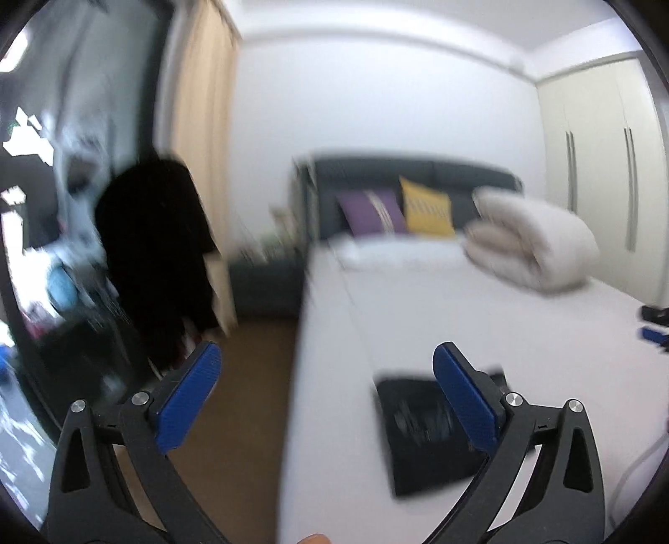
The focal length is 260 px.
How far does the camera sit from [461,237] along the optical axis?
159.7cm

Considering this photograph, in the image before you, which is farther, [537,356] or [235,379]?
[235,379]

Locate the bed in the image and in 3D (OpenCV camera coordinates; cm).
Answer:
[481, 293], at (60.3, 8.1, 91.2)

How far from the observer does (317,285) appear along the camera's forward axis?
1.062m

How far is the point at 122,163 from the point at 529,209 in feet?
7.124

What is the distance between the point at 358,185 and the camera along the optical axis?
5.763 feet

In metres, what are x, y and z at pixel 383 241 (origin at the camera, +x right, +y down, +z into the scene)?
(0.303, -0.177, 1.451)

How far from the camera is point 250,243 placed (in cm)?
190.4

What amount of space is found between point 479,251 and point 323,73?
1.698 meters

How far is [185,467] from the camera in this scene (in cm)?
65.3

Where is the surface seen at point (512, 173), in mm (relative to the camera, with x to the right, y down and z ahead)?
(1601, -871, 1755)

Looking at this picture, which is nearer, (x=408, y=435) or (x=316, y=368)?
(x=408, y=435)

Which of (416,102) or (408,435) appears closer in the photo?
(408,435)

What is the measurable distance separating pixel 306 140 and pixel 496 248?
145.2cm

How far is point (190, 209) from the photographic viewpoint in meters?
1.009

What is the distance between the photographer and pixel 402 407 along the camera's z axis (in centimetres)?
38.2

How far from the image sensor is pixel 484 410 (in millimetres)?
64

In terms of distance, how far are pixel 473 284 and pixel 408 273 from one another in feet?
1.067
